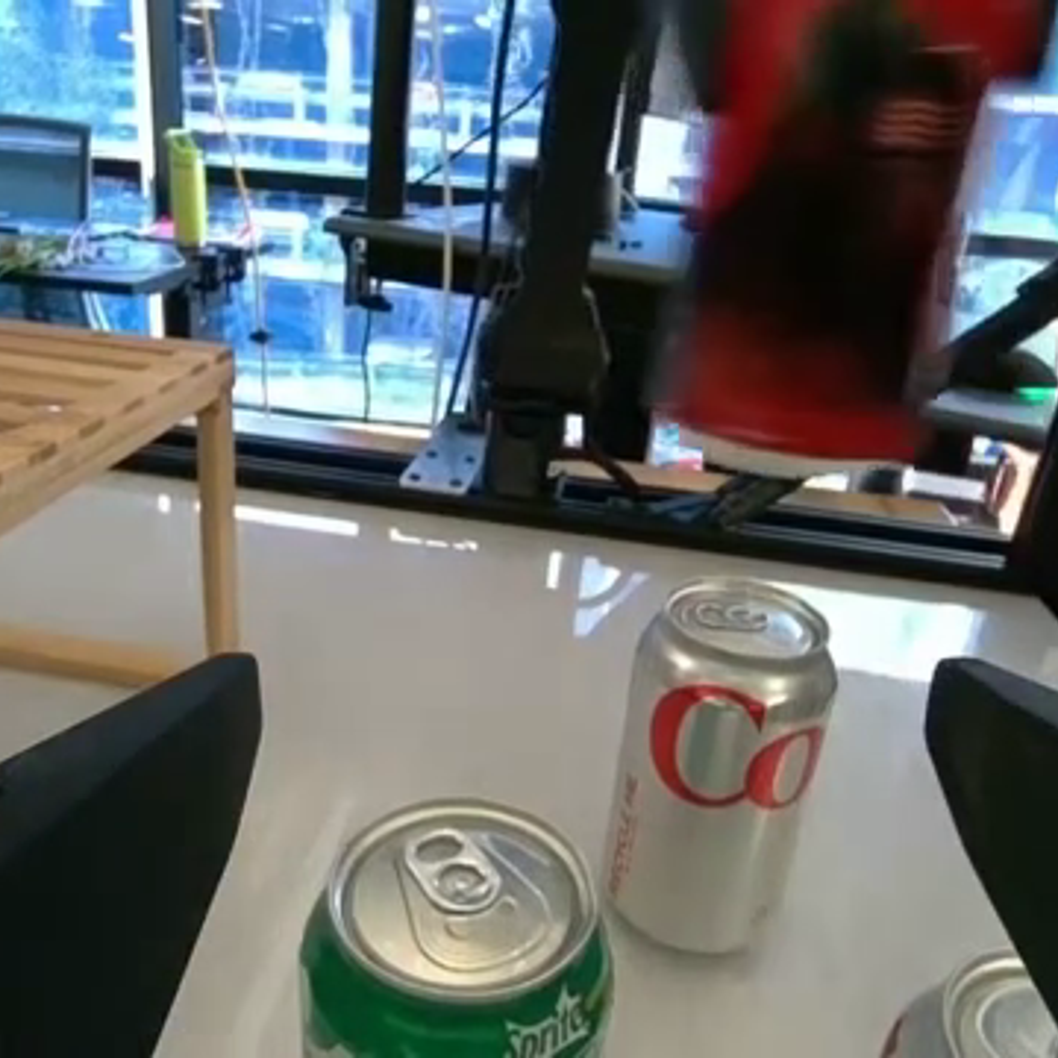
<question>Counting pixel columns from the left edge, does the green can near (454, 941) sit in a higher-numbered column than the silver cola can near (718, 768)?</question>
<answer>no</answer>
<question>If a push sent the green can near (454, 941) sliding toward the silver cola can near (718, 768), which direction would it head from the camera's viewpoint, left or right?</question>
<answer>right</answer>
